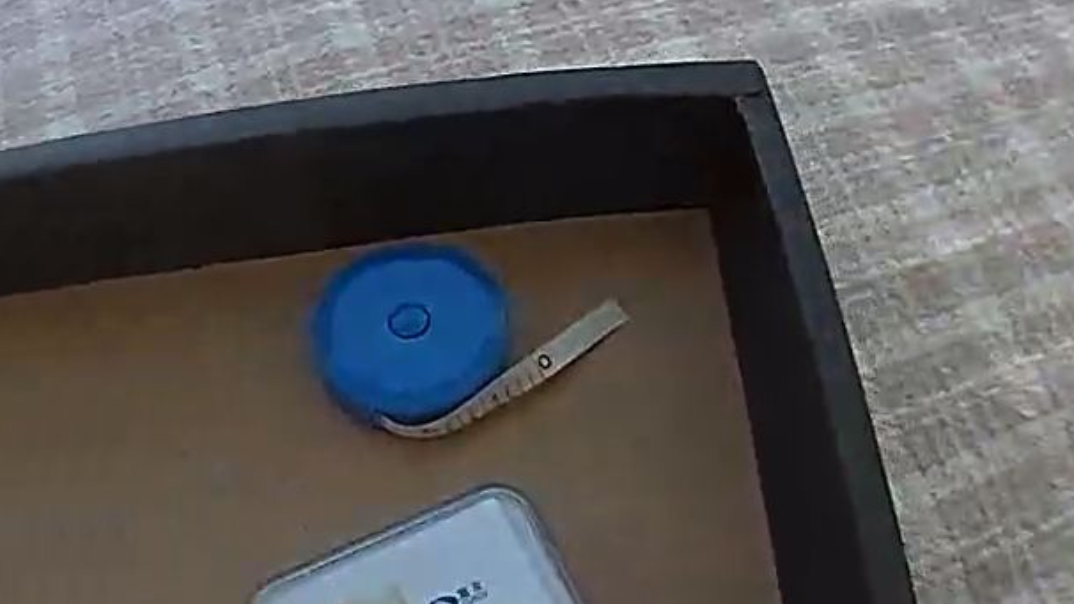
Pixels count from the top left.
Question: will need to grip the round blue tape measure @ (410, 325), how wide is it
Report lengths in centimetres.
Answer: About 4.9 centimetres across.

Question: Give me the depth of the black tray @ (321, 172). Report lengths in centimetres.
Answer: I'd say 26.9 centimetres.

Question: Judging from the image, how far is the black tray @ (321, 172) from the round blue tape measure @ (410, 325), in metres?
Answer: About 0.045 metres apart.

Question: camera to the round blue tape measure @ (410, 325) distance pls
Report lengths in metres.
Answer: Estimated at 0.269 metres.

